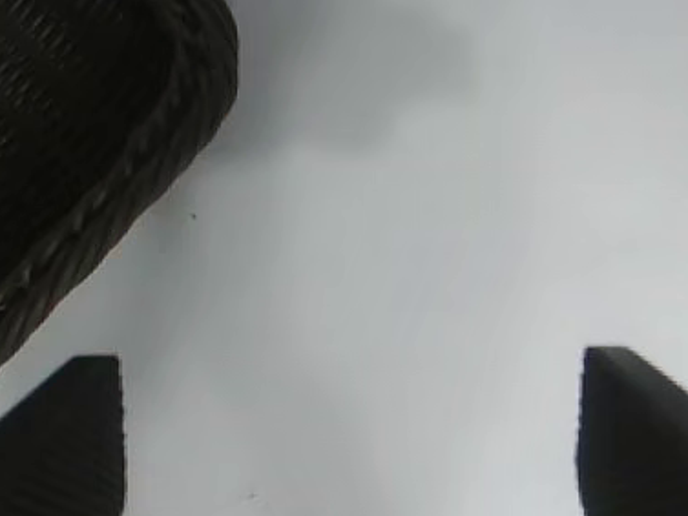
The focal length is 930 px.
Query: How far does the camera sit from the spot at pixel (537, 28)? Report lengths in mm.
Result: 306mm
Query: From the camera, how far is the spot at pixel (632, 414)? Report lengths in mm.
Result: 104mm
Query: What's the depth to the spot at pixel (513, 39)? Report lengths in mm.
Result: 308mm
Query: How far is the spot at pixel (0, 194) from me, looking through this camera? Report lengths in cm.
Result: 33.1cm
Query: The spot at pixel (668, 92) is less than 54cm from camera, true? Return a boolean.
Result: true
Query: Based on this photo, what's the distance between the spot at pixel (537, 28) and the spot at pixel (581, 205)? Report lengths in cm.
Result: 6.0cm
